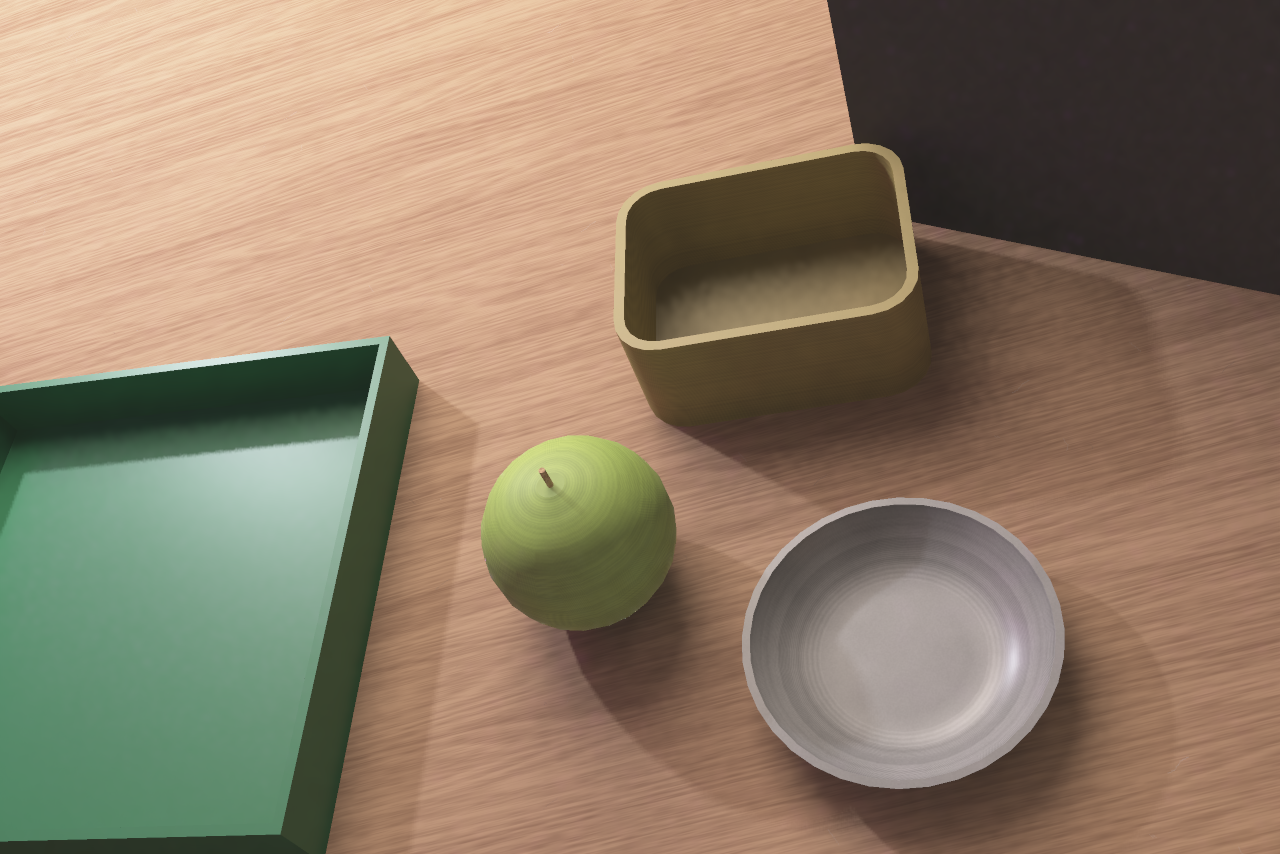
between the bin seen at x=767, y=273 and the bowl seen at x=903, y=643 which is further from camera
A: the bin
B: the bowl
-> A
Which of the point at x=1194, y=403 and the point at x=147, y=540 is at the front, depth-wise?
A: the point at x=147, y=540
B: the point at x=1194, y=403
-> B
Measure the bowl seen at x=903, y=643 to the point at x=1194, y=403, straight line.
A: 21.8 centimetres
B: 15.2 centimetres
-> B
